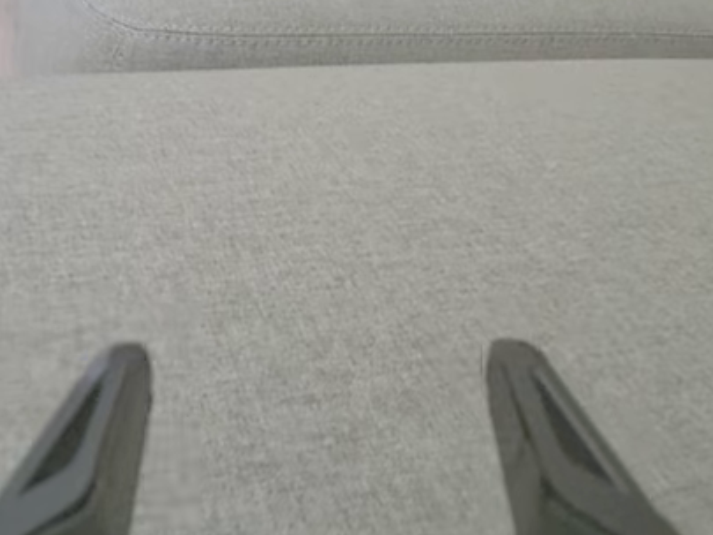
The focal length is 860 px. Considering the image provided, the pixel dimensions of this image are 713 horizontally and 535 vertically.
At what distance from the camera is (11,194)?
21.7cm

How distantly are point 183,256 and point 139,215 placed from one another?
0.073 ft

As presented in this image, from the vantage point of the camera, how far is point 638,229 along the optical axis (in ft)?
0.764

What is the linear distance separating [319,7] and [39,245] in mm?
356

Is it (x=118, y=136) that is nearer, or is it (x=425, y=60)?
(x=118, y=136)

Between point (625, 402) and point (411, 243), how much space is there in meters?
0.065

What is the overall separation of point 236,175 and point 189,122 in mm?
47

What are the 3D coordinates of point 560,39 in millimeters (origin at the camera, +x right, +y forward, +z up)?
(131, 567, 147)

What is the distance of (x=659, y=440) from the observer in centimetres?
16.6

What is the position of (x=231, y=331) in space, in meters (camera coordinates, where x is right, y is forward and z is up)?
(-0.026, 0.177, -0.013)

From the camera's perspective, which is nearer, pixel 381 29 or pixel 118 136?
pixel 118 136

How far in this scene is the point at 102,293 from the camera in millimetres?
184

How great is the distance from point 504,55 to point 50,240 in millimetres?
412

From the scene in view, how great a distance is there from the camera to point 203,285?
0.190m

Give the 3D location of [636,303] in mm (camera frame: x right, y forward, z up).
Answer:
(65, 204, -8)

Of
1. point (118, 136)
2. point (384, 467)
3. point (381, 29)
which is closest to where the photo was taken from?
point (384, 467)

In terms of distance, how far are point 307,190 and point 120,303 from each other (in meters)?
0.070

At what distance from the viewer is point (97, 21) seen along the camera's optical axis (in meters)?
0.504

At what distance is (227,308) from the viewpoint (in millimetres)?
184

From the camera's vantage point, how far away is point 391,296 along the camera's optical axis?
0.638ft

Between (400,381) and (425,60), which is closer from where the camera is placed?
(400,381)

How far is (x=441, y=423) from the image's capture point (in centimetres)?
16.3

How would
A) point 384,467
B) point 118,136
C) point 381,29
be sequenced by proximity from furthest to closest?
point 381,29, point 118,136, point 384,467
